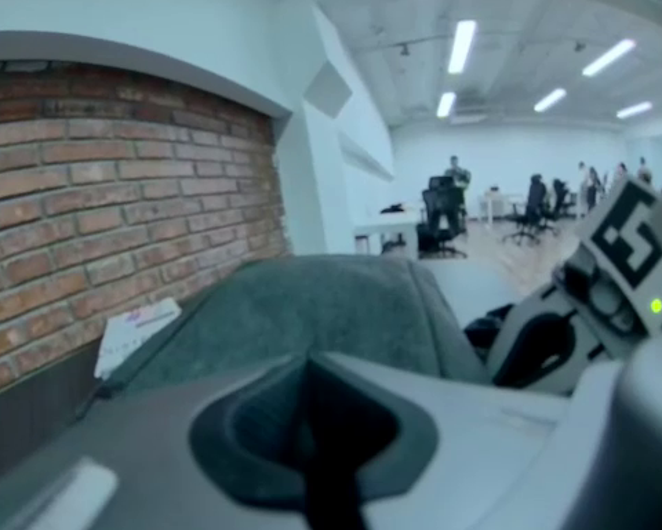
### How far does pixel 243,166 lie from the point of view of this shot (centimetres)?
~72.4 cm

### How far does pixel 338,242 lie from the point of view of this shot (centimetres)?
~111.7 cm

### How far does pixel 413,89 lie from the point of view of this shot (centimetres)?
~309.7 cm

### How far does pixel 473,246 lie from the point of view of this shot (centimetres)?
~289.0 cm

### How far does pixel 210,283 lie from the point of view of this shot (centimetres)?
~59.7 cm

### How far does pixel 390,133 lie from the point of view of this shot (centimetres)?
~431.4 cm

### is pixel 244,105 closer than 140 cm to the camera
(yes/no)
yes

